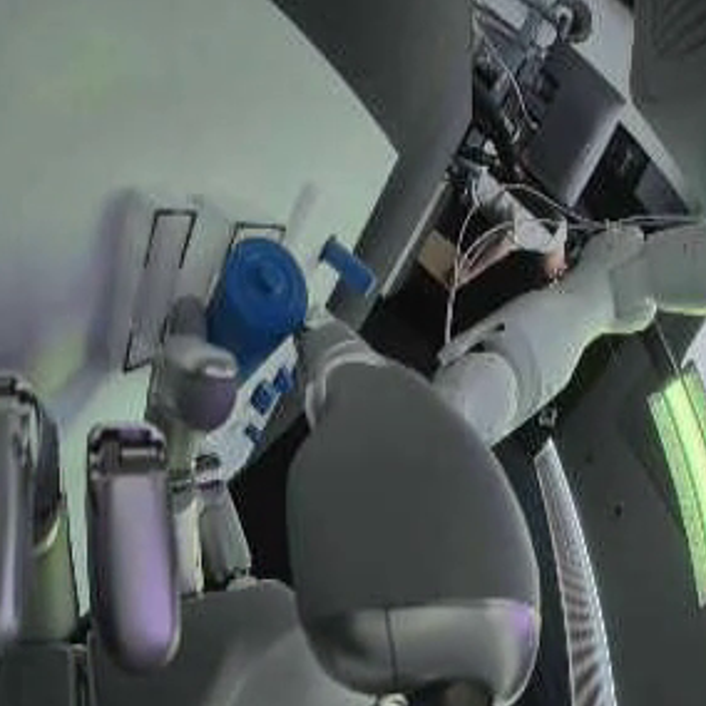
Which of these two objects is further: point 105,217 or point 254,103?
point 254,103

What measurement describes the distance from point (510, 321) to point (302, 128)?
13.06 inches

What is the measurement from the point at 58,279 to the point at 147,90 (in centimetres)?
5.3

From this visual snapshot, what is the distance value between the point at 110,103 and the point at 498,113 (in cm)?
76.1

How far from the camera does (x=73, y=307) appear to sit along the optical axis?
82 mm

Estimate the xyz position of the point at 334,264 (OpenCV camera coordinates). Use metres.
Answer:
(-0.012, -0.051, 0.241)

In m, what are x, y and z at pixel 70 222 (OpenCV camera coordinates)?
(-0.076, -0.033, 0.068)

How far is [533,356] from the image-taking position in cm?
38.3

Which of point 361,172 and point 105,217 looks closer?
point 105,217

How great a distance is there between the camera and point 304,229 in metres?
0.21

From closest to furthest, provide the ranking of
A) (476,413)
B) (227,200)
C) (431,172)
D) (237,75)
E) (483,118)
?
(237,75), (227,200), (476,413), (431,172), (483,118)

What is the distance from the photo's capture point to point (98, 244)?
0.08m

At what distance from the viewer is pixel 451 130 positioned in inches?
19.09

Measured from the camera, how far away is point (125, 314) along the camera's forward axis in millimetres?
97

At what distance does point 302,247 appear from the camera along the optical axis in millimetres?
216

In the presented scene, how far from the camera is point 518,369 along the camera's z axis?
380mm

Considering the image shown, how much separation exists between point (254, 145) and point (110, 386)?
105 mm

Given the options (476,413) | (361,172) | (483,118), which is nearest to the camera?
(361,172)

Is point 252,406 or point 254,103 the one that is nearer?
point 254,103

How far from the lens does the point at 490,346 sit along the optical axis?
1.279 ft

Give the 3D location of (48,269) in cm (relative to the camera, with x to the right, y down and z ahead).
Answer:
(-8.5, -2.2, 6.7)

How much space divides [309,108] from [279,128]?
0.02m

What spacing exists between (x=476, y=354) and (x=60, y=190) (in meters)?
0.39
